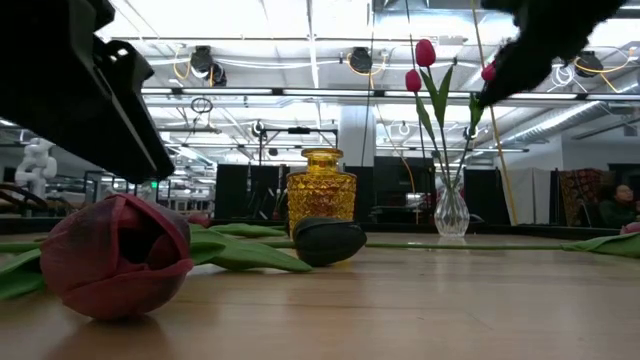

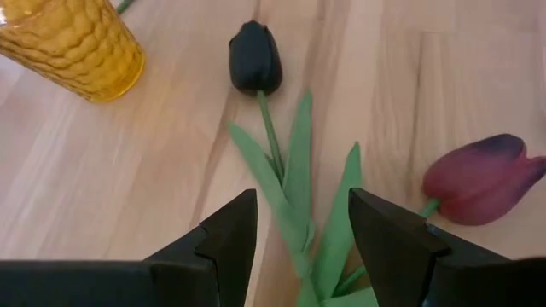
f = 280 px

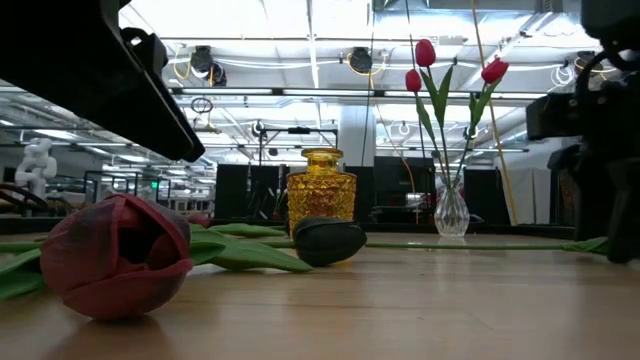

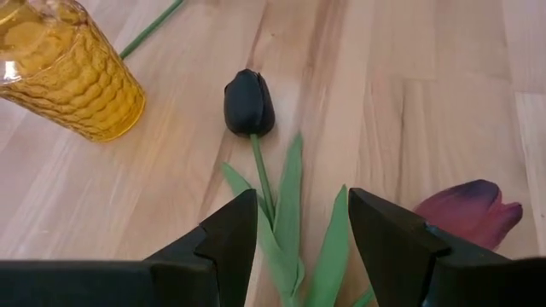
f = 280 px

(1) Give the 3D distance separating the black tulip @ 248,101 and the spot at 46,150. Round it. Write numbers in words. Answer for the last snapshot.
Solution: Seventeen centimetres.
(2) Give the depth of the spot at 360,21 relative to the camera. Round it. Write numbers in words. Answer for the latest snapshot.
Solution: Twenty-three centimetres.
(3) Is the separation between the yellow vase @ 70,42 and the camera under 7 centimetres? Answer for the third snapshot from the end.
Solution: No.
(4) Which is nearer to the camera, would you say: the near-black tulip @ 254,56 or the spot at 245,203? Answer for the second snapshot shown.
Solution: The spot at 245,203.
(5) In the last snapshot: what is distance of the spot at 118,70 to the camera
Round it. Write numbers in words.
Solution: Nineteen centimetres.
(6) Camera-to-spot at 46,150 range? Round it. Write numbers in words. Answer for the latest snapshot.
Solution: Twenty-two centimetres.
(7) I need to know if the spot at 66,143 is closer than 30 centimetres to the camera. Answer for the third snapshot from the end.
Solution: Yes.
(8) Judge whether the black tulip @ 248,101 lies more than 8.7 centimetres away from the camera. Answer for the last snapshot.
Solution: Yes.
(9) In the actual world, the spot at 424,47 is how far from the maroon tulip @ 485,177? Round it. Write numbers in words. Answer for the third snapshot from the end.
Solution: Ten centimetres.
